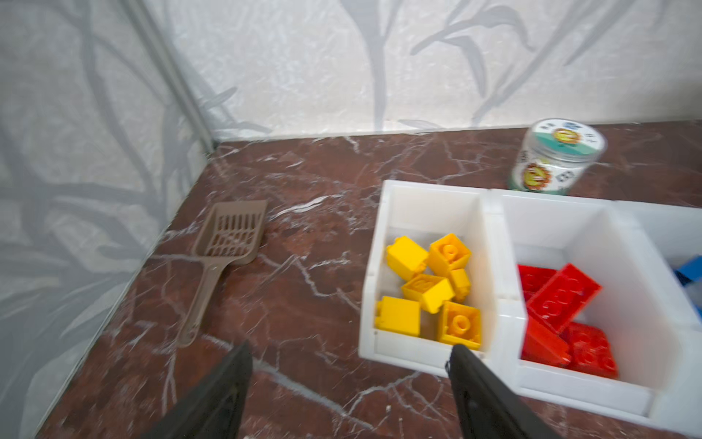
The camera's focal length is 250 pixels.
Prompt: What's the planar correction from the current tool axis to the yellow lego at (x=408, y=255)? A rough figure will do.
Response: right by 7 cm, down by 8 cm

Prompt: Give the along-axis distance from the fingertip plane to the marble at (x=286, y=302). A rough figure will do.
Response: 16 cm

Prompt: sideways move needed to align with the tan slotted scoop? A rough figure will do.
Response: left by 18 cm

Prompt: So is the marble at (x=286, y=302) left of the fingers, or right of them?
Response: left

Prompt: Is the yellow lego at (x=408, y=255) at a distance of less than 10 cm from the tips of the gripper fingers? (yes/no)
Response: no

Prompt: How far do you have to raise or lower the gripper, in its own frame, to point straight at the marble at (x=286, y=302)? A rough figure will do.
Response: down by 14 cm

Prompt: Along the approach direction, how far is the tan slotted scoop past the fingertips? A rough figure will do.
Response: 26 cm

